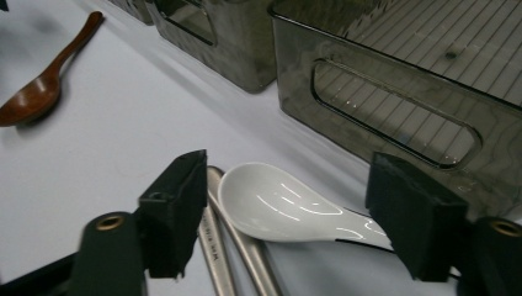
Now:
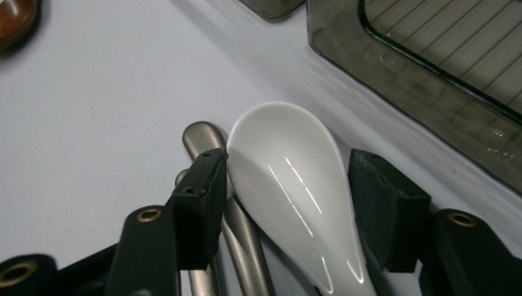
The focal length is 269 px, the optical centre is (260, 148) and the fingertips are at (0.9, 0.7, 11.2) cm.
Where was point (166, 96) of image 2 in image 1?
[177, 150]
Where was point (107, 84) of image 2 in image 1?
[126, 143]
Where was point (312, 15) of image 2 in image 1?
[281, 89]
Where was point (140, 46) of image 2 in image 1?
[151, 113]
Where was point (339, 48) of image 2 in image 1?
[301, 110]
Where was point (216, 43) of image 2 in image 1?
[212, 110]
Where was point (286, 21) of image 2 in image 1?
[262, 92]
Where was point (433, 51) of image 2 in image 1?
[361, 111]
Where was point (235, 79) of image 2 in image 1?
[230, 135]
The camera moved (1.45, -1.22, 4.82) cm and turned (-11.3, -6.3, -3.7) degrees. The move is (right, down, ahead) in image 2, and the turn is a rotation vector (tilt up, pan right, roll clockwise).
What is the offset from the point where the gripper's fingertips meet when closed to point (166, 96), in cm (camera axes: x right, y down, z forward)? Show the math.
Match in image 1: (177, 150)
Lens distortion: small
Corrected for the turn = (177, 150) rotated by (11.3, 6.3, 3.7) degrees = (209, 93)
Disparity in x = 209 - 166 = 43 px
Pixels from centre = 209 - 260 = -51 px
Depth = (focal length · move right - pixels from centre · move ahead) / disparity = (269 · 1.45 - (-51) · 4.82) / 43 = (390.05 - (-245.82)) / 43 = 635.87 / 43 = 14.8 cm
Right of the camera = (x - centre x) · depth / focal length = (166 - 260) · 14.8 / 269 = -5.2 cm
Down from the camera = (y - centre y) · depth / focal length = (96 - 148) · 14.8 / 269 = -2.9 cm
From the fingertips = (right, down, depth) - fingertips = (-5.2, -2.9, 14.8) - (0.9, 0.7, 11.2) = (-6.1, -3.6, 3.6) cm
Would closing now pinch that exact spot? no
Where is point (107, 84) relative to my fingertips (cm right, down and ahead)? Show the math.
Match in image 1: (126, 143)
Lens distortion: small
Corrected for the turn = (126, 143) rotated by (11.3, 6.3, 3.7) degrees = (161, 83)
Disparity in x = 161 - 107 = 54 px
Pixels from centre = 161 - 260 = -99 px
Depth = (focal length · move right - pixels from centre · move ahead) / disparity = (269 · 1.45 - (-99) · 4.82) / 54 = (390.05 - (-477.18)) / 54 = 867.23 / 54 = 16.1 cm
Right of the camera = (x - centre x) · depth / focal length = (107 - 260) · 16.1 / 269 = -9.2 cm
Down from the camera = (y - centre y) · depth / focal length = (84 - 148) · 16.1 / 269 = -3.8 cm
From the fingertips = (right, down, depth) - fingertips = (-9.2, -3.8, 16.1) - (0.9, 0.7, 11.2) = (-10.1, -4.5, 4.9) cm
Would closing now pinch that exact spot? no
